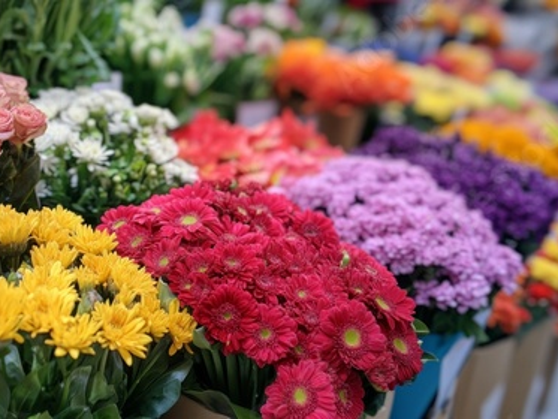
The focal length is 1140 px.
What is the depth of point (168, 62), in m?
2.125
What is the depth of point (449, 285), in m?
1.672
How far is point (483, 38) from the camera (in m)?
4.083
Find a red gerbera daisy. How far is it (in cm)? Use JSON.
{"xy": [353, 335], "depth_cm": 134.8}
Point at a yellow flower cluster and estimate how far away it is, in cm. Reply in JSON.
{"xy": [443, 93], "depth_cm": 295.6}
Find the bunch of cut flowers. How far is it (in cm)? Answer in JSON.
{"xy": [416, 235], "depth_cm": 167.5}
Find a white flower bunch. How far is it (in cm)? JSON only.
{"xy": [105, 151], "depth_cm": 167.9}
